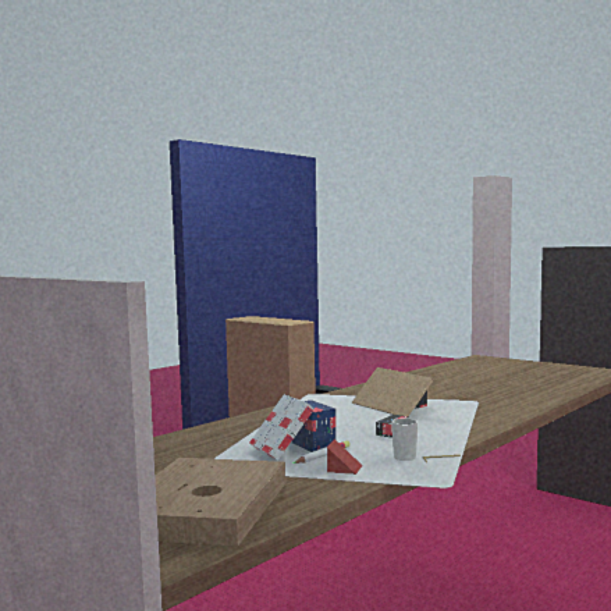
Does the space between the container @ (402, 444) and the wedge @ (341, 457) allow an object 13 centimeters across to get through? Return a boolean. False
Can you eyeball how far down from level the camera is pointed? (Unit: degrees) 5
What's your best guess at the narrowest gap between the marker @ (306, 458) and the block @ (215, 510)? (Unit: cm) 7
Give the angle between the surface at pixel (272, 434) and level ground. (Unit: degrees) 47
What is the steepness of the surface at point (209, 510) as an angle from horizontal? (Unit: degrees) 1
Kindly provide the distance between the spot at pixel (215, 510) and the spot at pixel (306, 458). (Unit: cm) 30
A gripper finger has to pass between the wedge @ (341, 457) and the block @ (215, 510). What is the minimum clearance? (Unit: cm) 8
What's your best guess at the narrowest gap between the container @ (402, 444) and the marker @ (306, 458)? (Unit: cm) 9
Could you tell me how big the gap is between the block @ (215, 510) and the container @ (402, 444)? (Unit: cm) 20
